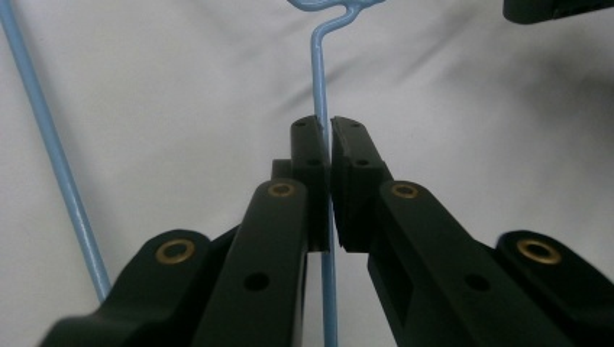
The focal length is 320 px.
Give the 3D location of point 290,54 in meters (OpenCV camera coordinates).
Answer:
(-0.008, -0.057, 0.149)

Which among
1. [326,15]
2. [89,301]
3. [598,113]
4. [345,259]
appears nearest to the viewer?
[89,301]

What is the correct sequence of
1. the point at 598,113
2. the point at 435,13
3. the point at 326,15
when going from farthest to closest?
1. the point at 598,113
2. the point at 435,13
3. the point at 326,15

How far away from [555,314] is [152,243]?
74mm

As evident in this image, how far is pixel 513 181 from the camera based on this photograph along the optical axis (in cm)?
17.0

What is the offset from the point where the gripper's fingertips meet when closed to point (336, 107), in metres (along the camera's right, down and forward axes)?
(0.009, -0.027, 0.042)

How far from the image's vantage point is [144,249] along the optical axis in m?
0.062

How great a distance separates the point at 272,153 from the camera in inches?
5.32

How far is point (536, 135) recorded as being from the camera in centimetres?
18.3

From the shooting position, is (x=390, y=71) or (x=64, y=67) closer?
(x=64, y=67)

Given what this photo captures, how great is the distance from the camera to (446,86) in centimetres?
17.3

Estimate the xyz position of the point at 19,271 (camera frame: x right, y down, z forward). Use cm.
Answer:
(-9.4, 3.2, 10.2)

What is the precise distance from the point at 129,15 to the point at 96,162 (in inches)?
2.58

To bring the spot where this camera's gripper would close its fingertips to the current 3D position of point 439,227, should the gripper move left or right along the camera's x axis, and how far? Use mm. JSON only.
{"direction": "right", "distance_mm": 23}

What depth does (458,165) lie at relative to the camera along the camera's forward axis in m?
0.162

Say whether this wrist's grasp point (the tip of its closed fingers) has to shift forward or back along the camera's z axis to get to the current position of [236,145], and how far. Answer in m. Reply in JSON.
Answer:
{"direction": "forward", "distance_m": 0.024}

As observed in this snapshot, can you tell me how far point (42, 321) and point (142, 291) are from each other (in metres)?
0.079

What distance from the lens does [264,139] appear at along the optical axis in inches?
5.34

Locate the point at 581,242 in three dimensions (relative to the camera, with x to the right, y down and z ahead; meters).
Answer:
(0.153, 0.038, 0.174)

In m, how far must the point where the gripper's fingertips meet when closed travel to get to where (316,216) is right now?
0.024

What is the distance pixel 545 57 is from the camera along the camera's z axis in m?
0.203

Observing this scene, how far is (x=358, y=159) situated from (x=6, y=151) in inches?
4.75

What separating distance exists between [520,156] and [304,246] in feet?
0.543

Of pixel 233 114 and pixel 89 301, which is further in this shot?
pixel 233 114

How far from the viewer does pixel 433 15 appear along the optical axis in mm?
183

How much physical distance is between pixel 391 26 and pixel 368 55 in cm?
2.6

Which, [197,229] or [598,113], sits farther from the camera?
[598,113]
